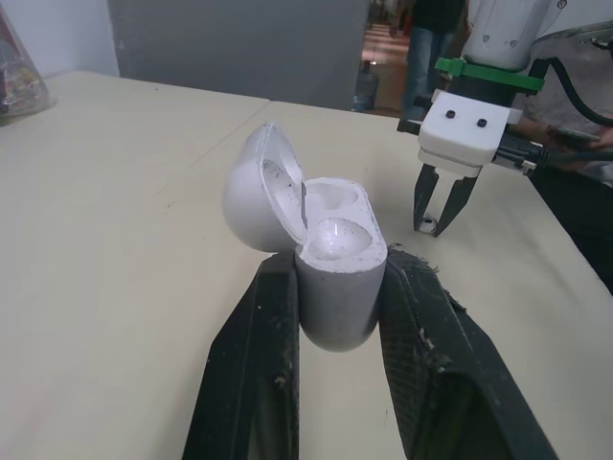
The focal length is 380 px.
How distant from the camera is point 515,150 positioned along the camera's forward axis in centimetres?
23.1

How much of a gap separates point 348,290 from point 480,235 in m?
0.299

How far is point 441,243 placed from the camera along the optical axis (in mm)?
320

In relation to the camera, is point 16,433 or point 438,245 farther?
point 438,245

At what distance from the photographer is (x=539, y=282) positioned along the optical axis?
0.293 meters

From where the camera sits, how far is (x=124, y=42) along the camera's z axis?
2.526 ft

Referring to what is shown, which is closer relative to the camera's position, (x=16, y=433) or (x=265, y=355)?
(x=265, y=355)

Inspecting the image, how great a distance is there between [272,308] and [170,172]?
35.5 centimetres

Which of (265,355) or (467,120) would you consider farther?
(467,120)

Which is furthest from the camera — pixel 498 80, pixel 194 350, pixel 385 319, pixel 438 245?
pixel 438 245

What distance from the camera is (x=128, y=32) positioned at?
2.498 feet

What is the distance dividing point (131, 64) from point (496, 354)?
0.910 metres

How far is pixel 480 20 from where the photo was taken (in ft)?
0.825

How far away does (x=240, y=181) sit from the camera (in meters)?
0.081

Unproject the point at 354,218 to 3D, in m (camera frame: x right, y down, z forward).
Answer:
(0.012, -0.003, 0.094)

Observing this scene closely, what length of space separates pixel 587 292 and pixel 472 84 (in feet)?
0.596

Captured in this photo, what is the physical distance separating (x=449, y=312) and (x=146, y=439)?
0.161m

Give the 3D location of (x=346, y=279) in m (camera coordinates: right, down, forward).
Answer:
(0.008, 0.010, 0.076)

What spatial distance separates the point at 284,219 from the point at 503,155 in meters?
0.201

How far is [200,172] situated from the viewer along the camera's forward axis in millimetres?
394

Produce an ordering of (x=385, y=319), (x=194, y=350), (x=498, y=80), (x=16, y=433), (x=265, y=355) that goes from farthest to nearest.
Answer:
(x=498, y=80)
(x=194, y=350)
(x=16, y=433)
(x=385, y=319)
(x=265, y=355)

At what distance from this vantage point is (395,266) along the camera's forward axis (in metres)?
0.079

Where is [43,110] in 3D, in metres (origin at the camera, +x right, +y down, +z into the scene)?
(-0.354, -0.158, 0.500)
